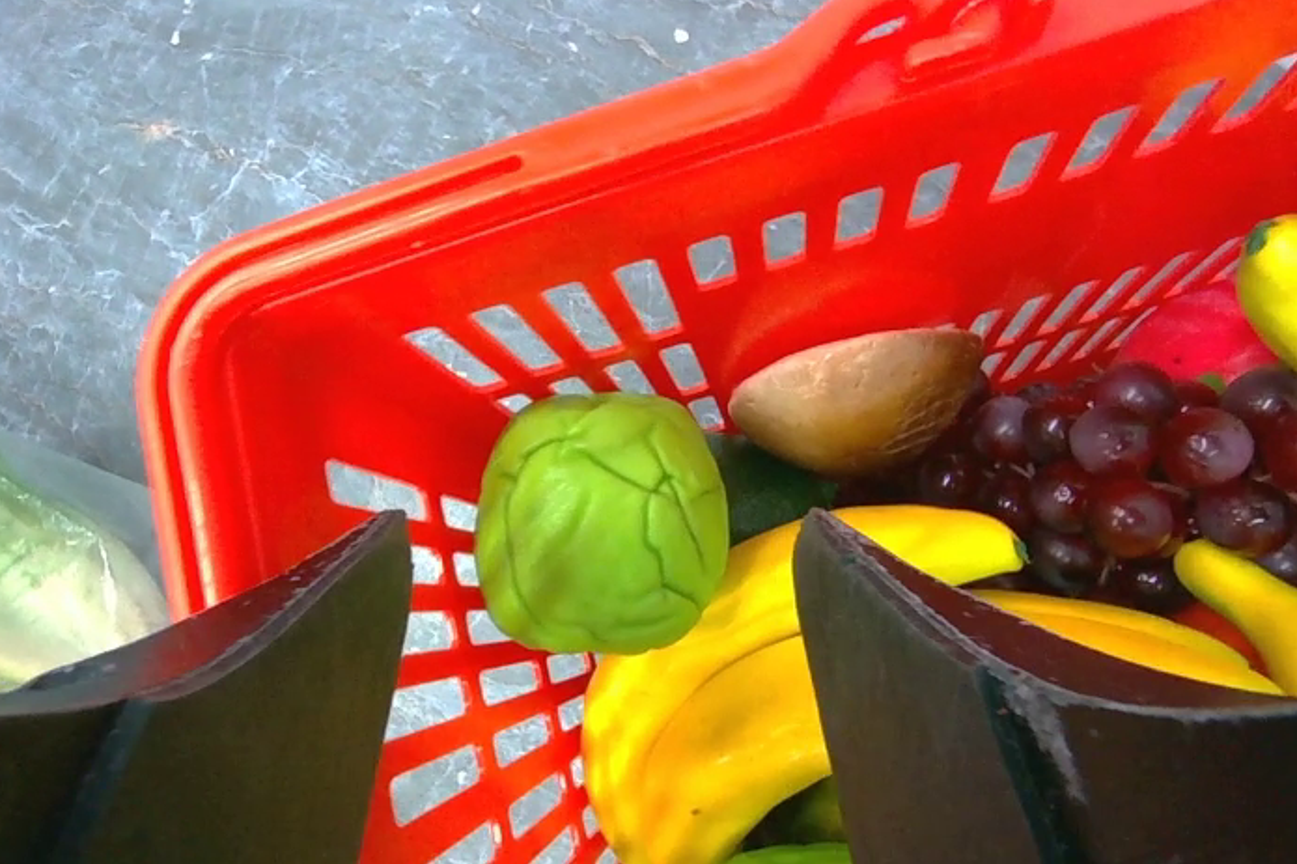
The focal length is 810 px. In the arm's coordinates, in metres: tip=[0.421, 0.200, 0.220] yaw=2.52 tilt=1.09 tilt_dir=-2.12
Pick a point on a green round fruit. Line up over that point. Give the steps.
Green round fruit: pixel (599, 510)
Going straight down, the gripper lands at: (621, 534)
Offset right in the image: about -0.005 m
Offset up in the image: about 0.005 m
Image right, in the arm's axes = (cos(yaw), sin(yaw)) = (cos(2.52), sin(2.52)) = (-0.813, 0.582)
Image up, in the arm's axes = (-sin(yaw), cos(yaw)) = (-0.582, -0.813)
Move = offset right * image right + offset up * image up = -0.005 * (-0.813, 0.582) + 0.005 * (-0.582, -0.813) = (0.001, -0.007) m
Goal = tip + move = (0.421, 0.200) + (0.001, -0.007) = (0.422, 0.193) m
Distance to move = sqrt(0.001^2 + (-0.007)^2) = 0.007 m
Lined up already (within 0.02 m)? 0.007 < 0.02, so yes
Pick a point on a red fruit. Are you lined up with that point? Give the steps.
Red fruit: pixel (1193, 338)
Going straight down, the gripper lands at: (621, 534)
Offset right in the image: about 0.166 m
Offset up in the image: about 0.064 m
Image right, in the arm's axes = (cos(yaw), sin(yaw)) = (cos(2.52), sin(2.52)) = (-0.813, 0.582)
Image up, in the arm's axes = (-sin(yaw), cos(yaw)) = (-0.582, -0.813)
Move = offset right * image right + offset up * image up = 0.166 * (-0.813, 0.582) + 0.064 * (-0.582, -0.813) = (-0.172, 0.045) m
Goal = tip + move = (0.421, 0.200) + (-0.172, 0.045) = (0.249, 0.245) m
Distance to move = sqrt((-0.172)^2 + 0.045^2) = 0.178 m
Lined up (within 0.02 m)? 0.178 >= 0.02, so no
